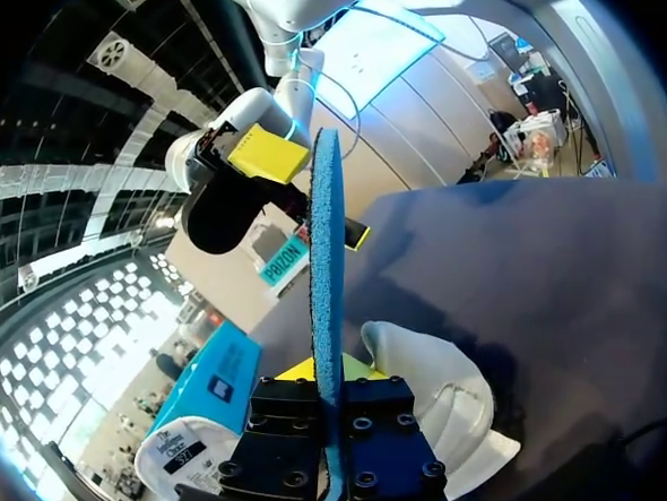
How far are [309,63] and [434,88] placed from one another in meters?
2.052

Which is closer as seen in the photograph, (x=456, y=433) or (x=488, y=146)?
(x=456, y=433)

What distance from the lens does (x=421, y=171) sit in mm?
2024

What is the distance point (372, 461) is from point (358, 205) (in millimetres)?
2098

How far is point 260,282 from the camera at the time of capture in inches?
95.84

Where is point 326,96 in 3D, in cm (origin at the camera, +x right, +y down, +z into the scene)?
(-6.1, -131.5, 173.8)

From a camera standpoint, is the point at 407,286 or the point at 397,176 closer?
the point at 407,286

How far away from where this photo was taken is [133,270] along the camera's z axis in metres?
4.985

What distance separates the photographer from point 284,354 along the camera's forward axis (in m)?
0.491

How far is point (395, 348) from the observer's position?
0.312 ft

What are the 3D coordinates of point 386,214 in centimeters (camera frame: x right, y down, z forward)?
(15.3, -10.6, 68.0)

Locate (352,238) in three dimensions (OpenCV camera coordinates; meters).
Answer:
(0.015, -0.010, 0.187)

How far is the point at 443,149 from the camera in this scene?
6.653 ft

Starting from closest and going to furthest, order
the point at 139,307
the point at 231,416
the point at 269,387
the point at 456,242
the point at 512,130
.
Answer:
the point at 269,387 → the point at 456,242 → the point at 231,416 → the point at 512,130 → the point at 139,307

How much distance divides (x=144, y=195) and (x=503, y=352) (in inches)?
282.32

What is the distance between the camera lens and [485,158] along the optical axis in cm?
201.2

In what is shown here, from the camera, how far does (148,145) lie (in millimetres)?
3761

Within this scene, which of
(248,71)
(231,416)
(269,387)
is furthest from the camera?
(248,71)

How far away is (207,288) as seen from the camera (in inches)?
94.78

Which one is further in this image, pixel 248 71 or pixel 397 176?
pixel 248 71

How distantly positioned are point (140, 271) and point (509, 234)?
291.75 inches

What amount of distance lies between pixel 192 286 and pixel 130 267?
4.854 m

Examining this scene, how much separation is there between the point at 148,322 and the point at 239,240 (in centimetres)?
667.7
